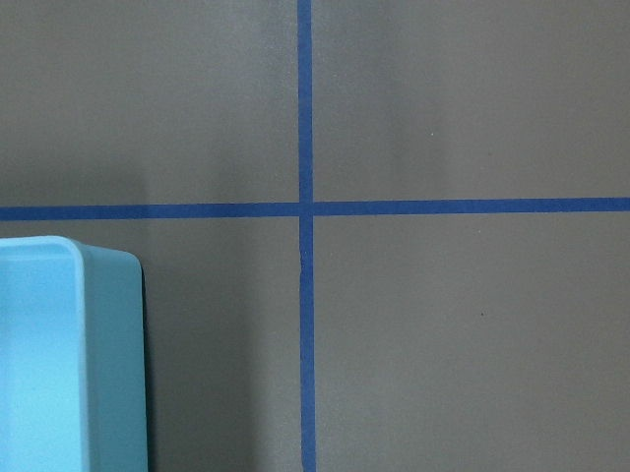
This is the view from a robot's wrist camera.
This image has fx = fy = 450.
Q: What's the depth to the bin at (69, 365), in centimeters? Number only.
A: 32.5
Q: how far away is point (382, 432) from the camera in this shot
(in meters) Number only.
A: 0.329
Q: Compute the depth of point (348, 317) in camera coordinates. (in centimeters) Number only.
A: 33.1
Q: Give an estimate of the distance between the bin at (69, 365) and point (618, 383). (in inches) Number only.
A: 15.7
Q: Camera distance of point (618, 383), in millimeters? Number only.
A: 330
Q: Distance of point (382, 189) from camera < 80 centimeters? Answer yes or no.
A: yes
